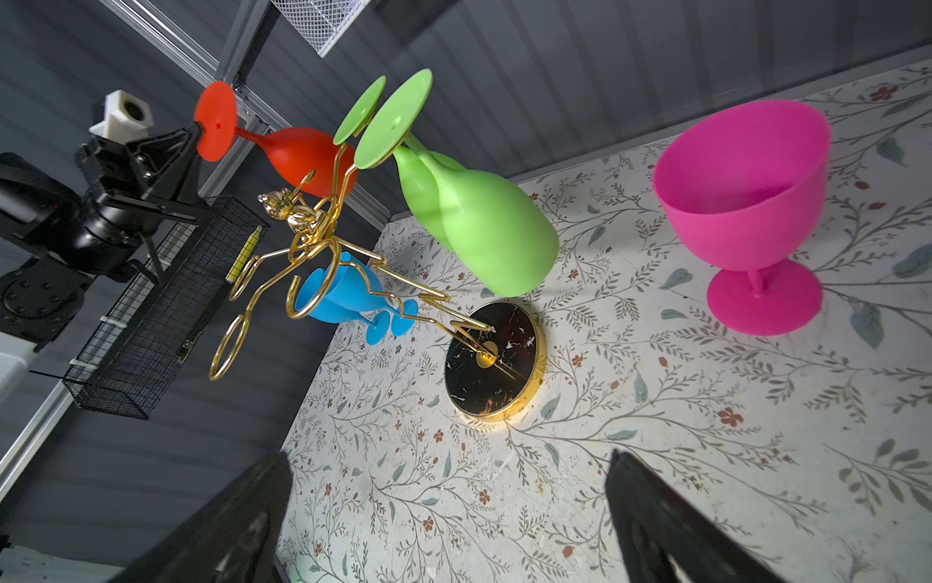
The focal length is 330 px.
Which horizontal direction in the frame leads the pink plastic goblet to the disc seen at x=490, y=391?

left

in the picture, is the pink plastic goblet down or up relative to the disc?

up

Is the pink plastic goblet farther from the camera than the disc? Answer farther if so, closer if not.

closer

